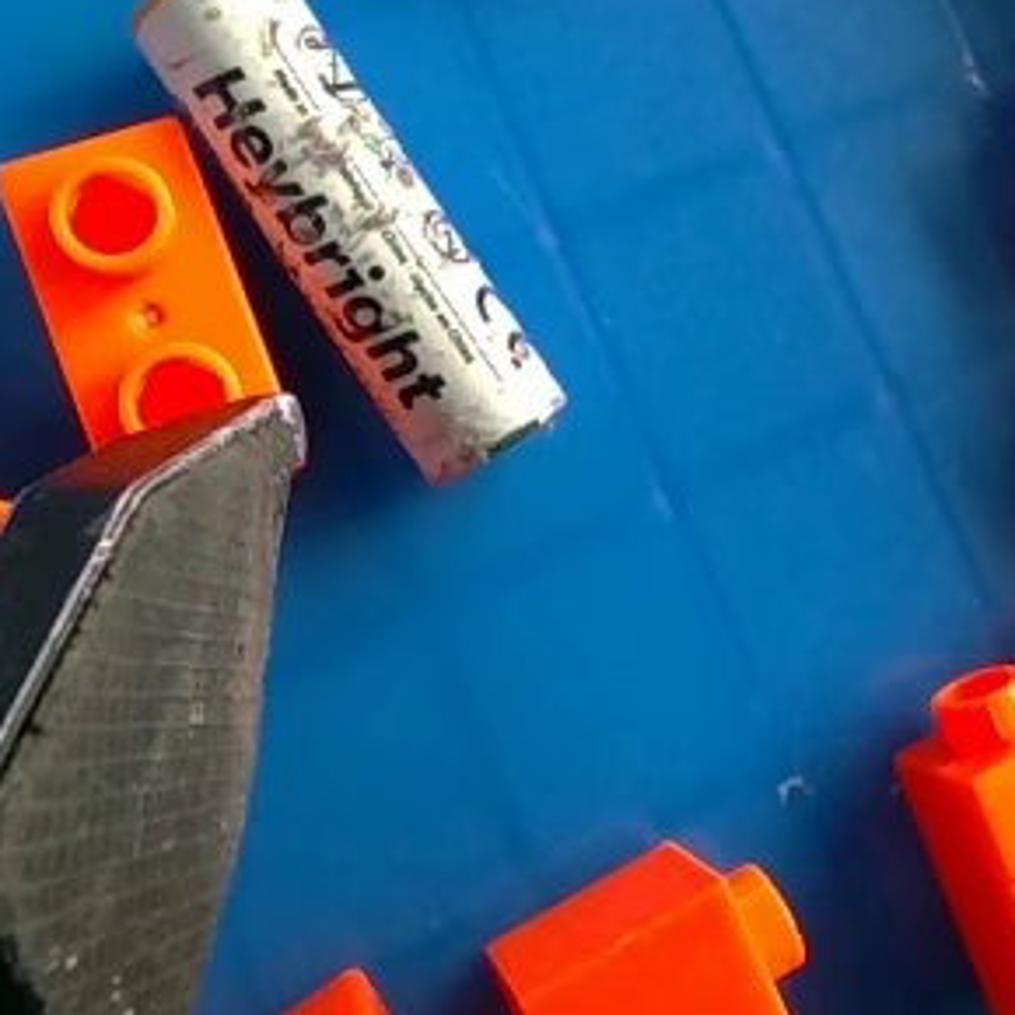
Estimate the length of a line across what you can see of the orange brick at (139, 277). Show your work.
Real size ~ 1.4 cm
Edge pixels: (43, 312), (224, 247)
Size in pixels = sqrt((224 - 43)**2 + (312 - 247)**2) = 192 px
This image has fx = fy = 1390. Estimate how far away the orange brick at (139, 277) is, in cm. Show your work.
Distance = focal length * real size / size in pixels = 1390 * 1.4 / 192 = 10.1 cm
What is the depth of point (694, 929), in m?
0.106
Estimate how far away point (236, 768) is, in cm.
8.6
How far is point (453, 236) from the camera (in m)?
0.112
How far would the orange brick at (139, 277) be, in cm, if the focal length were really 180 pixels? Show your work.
Distance = focal length * real size / size in pixels = 180 * 1.4 / 192 = 1.3 cm
